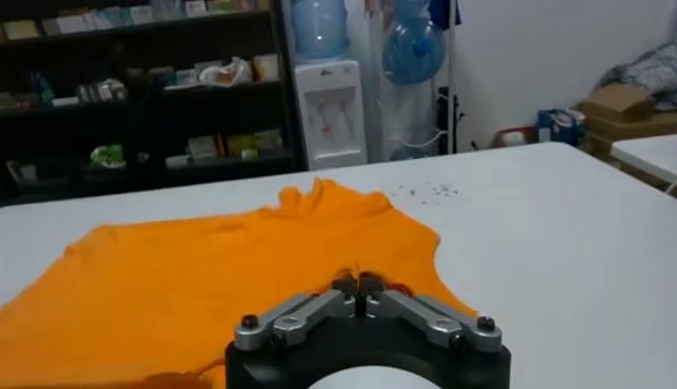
The estimated depth of the point at column 495, row 286 from the camera is 0.38 metres.
Out of the point at column 481, row 131 and the point at column 631, row 234, the one further from the camera is the point at column 481, row 131.
Taking depth into account, the point at column 431, row 43 and the point at column 460, row 69 are 0.60 metres apart.
